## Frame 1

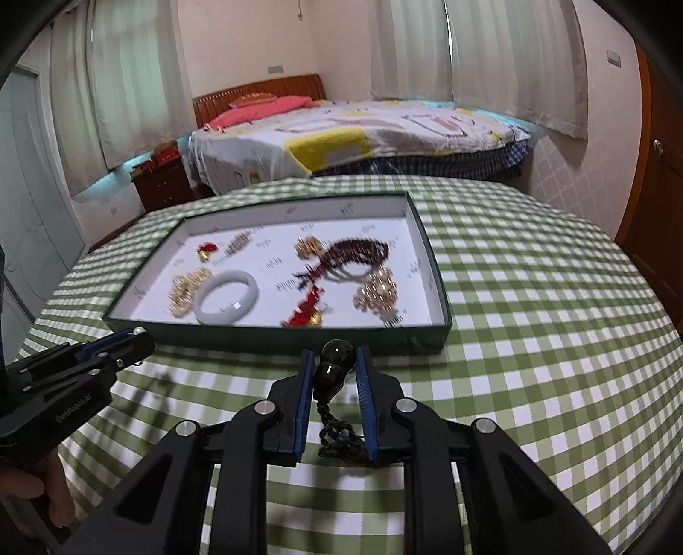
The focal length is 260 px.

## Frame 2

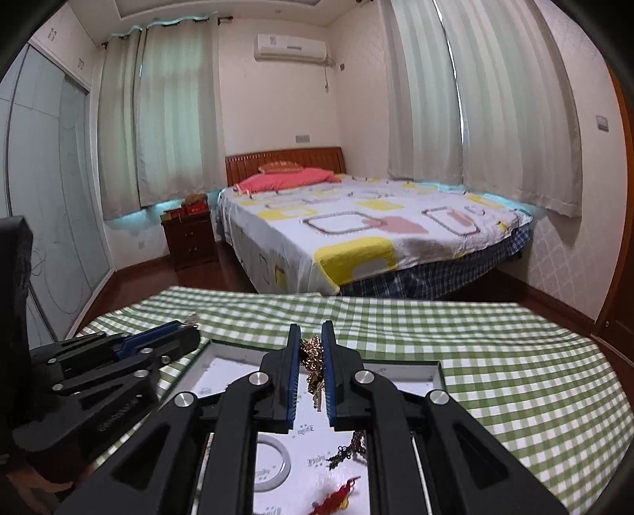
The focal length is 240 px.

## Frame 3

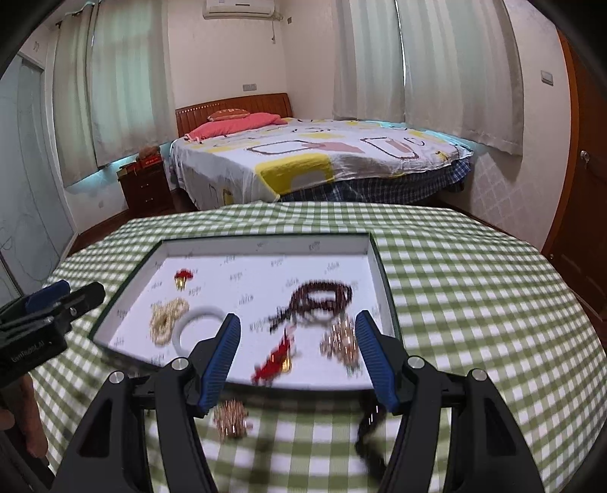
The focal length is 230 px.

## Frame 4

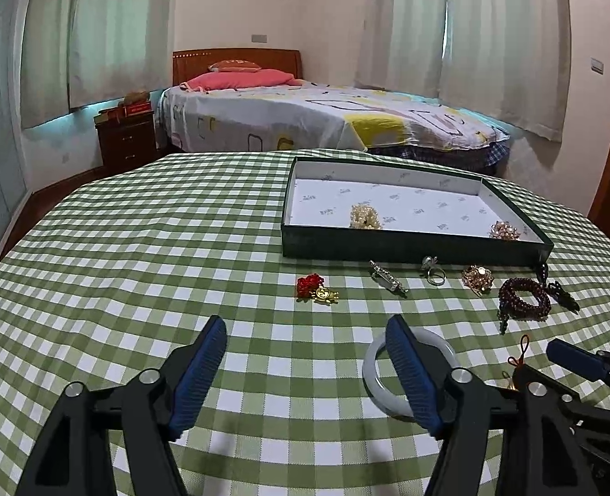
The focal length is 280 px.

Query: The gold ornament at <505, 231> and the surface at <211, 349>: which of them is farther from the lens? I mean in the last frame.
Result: gold ornament at <505, 231>
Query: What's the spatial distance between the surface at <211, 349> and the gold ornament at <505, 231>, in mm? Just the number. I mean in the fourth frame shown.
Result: 361
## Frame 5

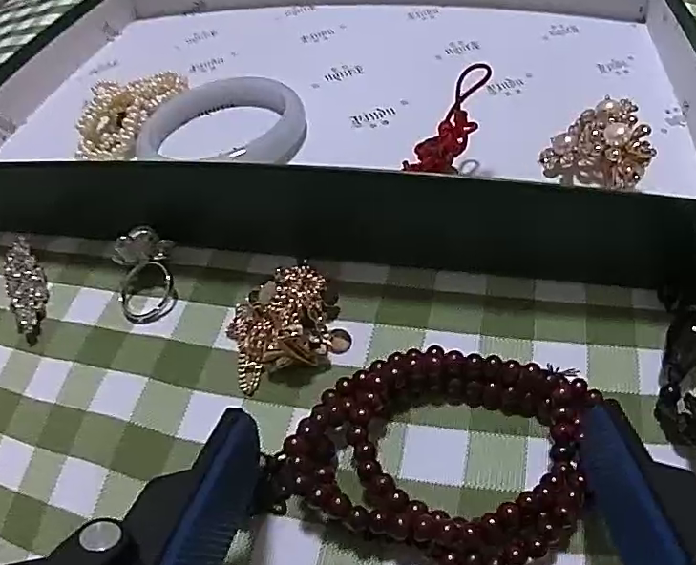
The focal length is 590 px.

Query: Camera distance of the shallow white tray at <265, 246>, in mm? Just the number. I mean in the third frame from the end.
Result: 329
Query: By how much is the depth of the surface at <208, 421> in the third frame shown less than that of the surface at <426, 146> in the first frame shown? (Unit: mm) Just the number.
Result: 529
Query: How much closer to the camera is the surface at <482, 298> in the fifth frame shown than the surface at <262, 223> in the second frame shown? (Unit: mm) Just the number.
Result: 718
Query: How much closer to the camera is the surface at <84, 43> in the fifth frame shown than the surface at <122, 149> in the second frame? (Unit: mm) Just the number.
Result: 1257
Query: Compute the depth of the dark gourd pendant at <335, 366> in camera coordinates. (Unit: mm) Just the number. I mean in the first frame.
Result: 118
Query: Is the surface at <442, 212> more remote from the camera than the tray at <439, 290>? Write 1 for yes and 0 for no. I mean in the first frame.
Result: 1
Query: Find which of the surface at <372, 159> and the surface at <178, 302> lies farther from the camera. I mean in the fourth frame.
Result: surface at <372, 159>
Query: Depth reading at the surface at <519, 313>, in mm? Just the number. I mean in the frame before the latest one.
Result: 201
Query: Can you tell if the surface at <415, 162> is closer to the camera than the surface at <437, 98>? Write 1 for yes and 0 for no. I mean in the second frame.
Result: 0
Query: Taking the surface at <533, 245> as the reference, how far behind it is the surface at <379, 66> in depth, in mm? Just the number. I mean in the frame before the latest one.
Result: 1576
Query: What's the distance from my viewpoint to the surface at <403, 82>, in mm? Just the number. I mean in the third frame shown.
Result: 1205
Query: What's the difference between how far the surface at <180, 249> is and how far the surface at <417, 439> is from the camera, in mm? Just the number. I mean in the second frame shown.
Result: 1917
